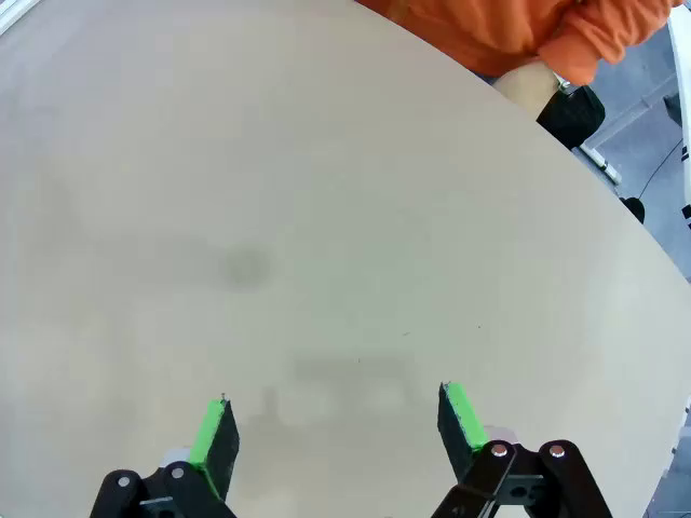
**Depth of the spot at pixel x=15, y=373 from the viewer?**
254 millimeters

**Report the depth value at the spot at pixel x=373, y=432.**
243 millimeters

**depth check: the spot at pixel x=143, y=132 beyond the spot at pixel x=597, y=363? Return a boolean.**
True

